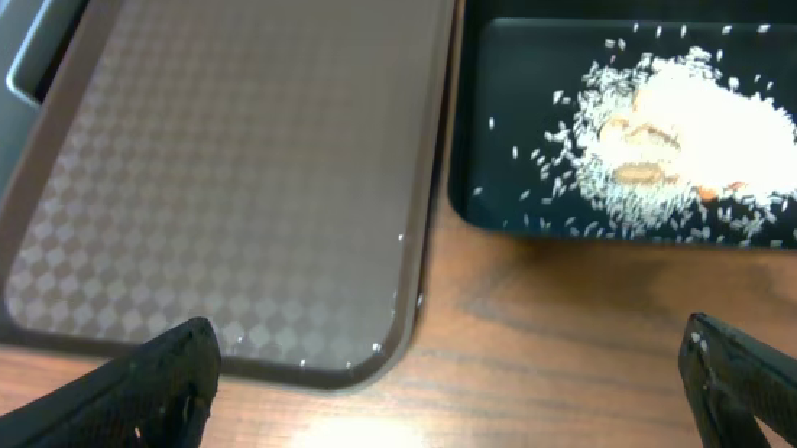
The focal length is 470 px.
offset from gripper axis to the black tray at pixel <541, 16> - 0.074 metres to the right, 0.041 metres up
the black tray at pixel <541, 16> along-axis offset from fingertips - 0.301 metres
